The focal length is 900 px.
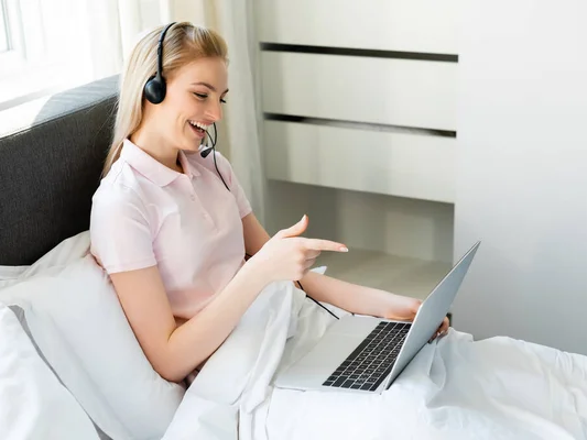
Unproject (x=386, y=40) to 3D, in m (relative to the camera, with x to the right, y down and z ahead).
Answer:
(0.26, -0.50, 2.51)

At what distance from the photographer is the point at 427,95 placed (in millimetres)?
2507

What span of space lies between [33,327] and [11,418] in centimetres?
24

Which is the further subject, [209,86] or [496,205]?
[496,205]

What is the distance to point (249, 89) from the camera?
8.51 ft

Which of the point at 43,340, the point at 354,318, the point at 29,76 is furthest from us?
the point at 29,76

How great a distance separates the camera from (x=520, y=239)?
2.37 metres

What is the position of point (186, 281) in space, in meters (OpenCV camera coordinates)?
(-0.20, 0.11, 1.68)

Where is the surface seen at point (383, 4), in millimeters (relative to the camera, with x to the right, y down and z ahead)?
(251, -598, 2489)

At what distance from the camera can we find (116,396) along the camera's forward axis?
5.18ft

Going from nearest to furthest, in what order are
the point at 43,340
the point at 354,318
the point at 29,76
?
the point at 43,340, the point at 354,318, the point at 29,76

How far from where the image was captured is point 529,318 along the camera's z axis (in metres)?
2.43

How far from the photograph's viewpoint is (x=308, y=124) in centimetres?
272

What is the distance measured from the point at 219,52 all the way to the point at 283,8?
0.96m

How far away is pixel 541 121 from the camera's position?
226cm

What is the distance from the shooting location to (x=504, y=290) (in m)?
2.43

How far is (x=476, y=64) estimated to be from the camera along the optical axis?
7.53 ft

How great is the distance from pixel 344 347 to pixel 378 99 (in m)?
1.05

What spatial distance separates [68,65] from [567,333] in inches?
59.4

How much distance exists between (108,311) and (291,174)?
1.31 meters

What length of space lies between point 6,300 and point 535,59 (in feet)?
4.63

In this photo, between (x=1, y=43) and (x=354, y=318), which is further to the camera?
(x=1, y=43)

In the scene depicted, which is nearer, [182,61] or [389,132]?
[182,61]
